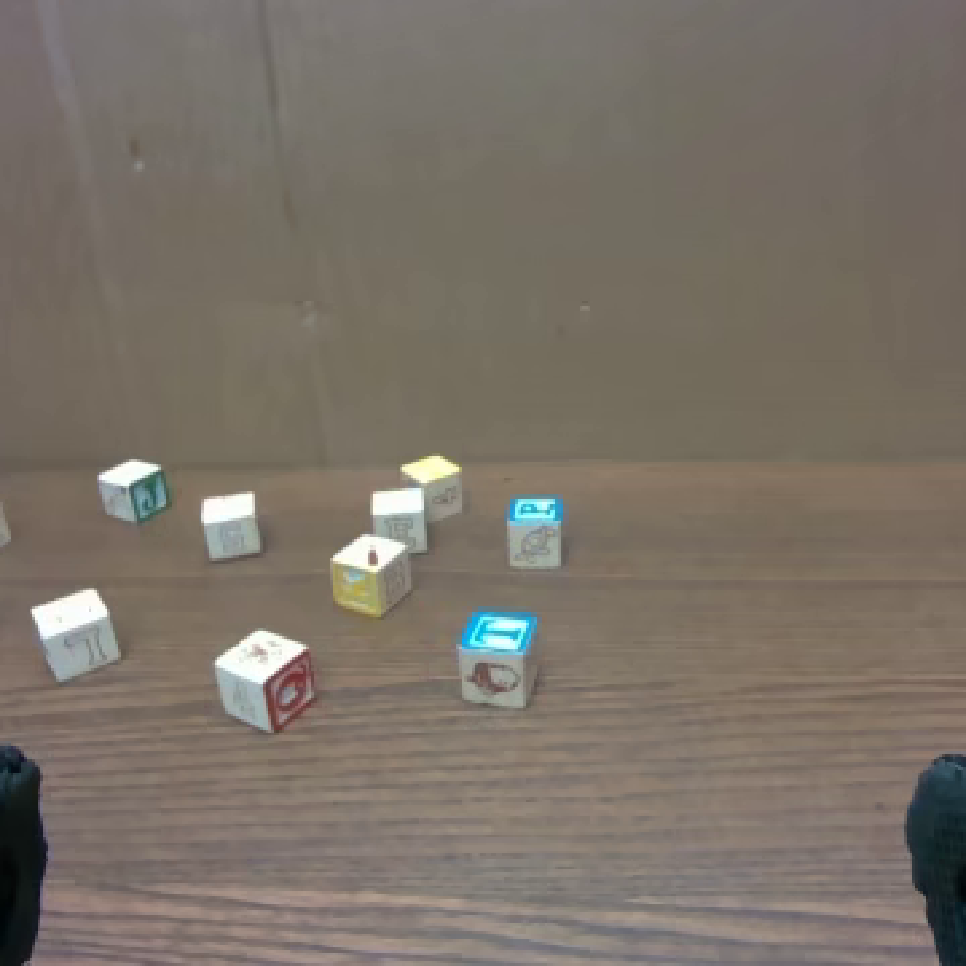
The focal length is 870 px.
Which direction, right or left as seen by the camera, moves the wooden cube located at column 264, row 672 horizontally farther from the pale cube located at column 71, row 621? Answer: right
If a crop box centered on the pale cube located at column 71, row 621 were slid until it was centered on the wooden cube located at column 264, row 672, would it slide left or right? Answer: right
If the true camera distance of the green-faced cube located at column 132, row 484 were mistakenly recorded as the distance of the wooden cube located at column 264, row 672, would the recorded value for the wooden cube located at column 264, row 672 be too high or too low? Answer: too high
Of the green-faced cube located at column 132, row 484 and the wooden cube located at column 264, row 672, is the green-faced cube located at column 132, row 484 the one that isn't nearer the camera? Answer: yes
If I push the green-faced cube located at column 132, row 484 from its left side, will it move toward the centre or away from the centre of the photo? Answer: toward the centre
